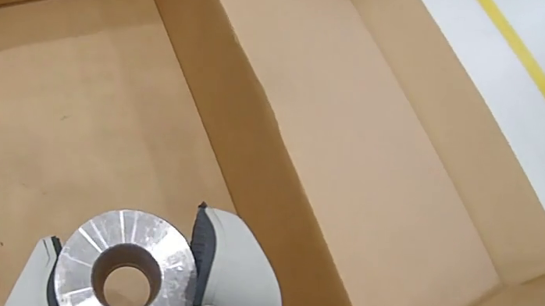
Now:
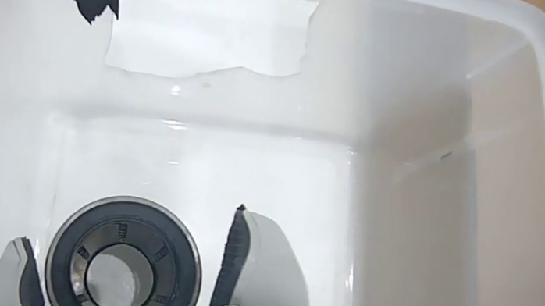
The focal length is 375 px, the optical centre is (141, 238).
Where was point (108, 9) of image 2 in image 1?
out of view
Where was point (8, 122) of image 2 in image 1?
out of view
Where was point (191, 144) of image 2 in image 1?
out of view
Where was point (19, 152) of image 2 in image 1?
out of view
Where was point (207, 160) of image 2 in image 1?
out of view
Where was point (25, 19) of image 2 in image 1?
out of view
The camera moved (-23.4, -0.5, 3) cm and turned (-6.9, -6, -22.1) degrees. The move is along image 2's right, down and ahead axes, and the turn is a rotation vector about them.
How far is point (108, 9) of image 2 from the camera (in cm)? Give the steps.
In image 1: out of view, so can't triangulate
Estimated depth ~ 13.0 cm
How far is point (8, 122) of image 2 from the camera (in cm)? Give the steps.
In image 1: out of view, so can't triangulate
Estimated depth ~ 19.3 cm
